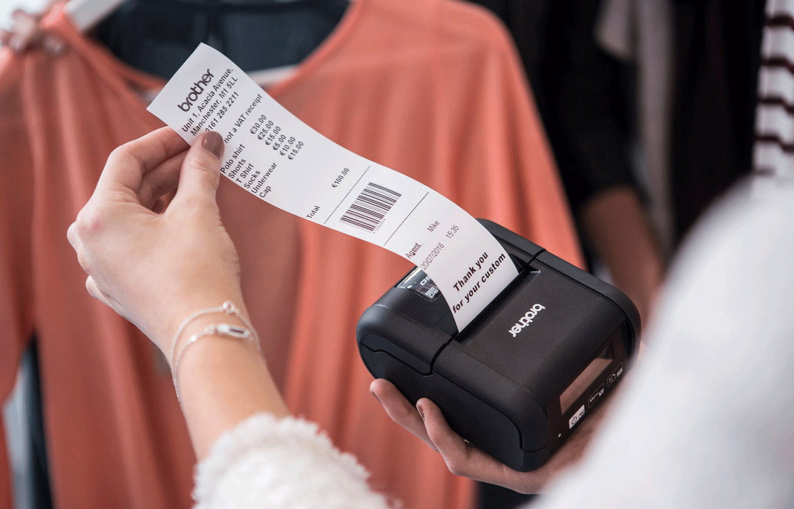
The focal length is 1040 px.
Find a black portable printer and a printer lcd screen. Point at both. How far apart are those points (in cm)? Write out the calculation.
Black portable printer: pixel (506, 351), depth ≈ 53.9 cm
Printer lcd screen: pixel (586, 378), depth ≈ 55.1 cm
Offset in the image plane ≈ 4.6 cm
Depth offset = 55.1 - 53.9 = 1.2 cm
Total distance = sqrt(offset in the image plane^2 + depth offset^2) = sqrt(4.6^2 + 1.2^2) = 4.8 cm
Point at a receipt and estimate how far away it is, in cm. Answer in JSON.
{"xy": [333, 180], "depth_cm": 54.1}
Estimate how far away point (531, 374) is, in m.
0.528
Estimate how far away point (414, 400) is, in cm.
56.6
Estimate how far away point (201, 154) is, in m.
0.522
